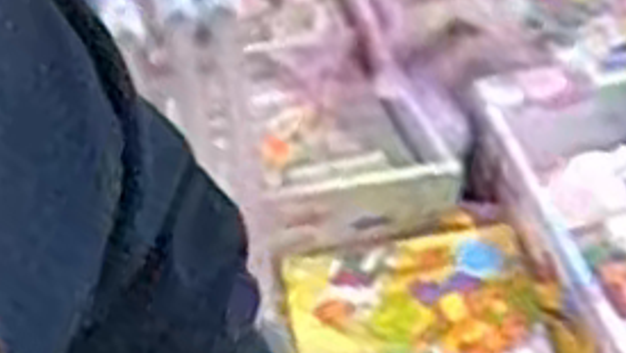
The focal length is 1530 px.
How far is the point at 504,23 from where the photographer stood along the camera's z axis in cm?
121.1

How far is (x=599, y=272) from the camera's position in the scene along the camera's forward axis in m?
1.026

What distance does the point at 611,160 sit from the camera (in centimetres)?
112.7

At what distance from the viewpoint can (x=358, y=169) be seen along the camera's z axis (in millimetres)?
1151

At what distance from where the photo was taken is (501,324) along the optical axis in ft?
3.374

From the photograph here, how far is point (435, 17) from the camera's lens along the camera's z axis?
1228mm

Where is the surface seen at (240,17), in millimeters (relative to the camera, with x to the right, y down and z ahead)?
(-60, -132, 1280)

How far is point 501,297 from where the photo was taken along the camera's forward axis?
1049 mm

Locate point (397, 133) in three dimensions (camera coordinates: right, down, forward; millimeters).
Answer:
(64, -32, 1151)

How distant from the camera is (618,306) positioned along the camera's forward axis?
1.014m

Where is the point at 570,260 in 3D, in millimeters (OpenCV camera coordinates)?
(178, 58, 1046)

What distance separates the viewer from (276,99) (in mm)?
1203
